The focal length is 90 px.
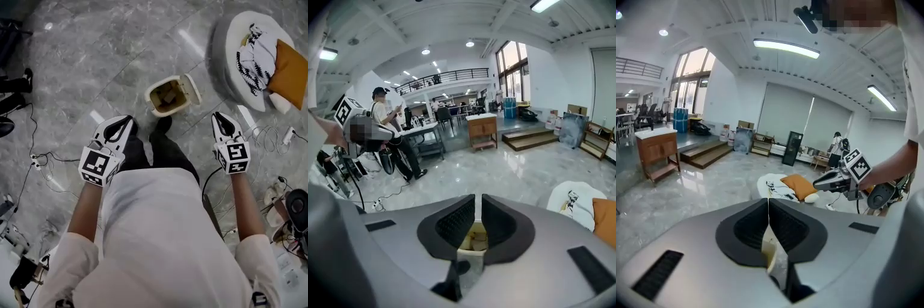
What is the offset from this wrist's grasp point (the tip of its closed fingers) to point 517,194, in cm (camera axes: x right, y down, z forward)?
(63.6, 44.7, 82.1)

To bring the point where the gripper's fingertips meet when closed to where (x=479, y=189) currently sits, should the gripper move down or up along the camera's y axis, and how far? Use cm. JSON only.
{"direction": "down", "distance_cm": 42.3}

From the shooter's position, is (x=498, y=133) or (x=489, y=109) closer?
(x=498, y=133)

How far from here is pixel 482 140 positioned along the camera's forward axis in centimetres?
223.6

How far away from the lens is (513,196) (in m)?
0.922

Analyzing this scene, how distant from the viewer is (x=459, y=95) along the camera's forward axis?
6.732 m

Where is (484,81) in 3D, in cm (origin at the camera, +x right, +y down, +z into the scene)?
(148.4, -543.6, 565.2)

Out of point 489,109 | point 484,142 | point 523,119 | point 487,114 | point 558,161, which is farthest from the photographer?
point 489,109

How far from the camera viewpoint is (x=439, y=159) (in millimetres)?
2179

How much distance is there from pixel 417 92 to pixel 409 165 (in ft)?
23.355

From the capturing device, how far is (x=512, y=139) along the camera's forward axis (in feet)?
6.235

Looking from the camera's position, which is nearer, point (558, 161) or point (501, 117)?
point (558, 161)

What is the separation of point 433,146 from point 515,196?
2085 mm

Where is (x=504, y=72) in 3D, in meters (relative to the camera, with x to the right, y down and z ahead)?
(2.220, -4.724, 3.840)

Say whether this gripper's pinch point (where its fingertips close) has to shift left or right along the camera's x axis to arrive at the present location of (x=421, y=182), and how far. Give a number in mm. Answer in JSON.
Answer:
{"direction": "left", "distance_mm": 751}

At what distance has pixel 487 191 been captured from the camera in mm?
1106

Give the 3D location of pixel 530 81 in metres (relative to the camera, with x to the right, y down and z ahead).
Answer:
(2.399, -2.766, 2.259)

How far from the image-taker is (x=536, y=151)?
4.943 ft

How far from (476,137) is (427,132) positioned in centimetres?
111.3

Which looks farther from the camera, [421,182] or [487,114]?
[487,114]

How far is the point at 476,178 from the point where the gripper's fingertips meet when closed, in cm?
131.3

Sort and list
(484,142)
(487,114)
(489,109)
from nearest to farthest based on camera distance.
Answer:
(487,114) < (484,142) < (489,109)

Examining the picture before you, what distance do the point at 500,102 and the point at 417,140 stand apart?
5590 mm

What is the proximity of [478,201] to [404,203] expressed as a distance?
3.667ft

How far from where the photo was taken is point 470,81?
18.682 ft

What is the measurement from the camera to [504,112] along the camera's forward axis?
330.3cm

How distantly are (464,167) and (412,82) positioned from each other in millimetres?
8151
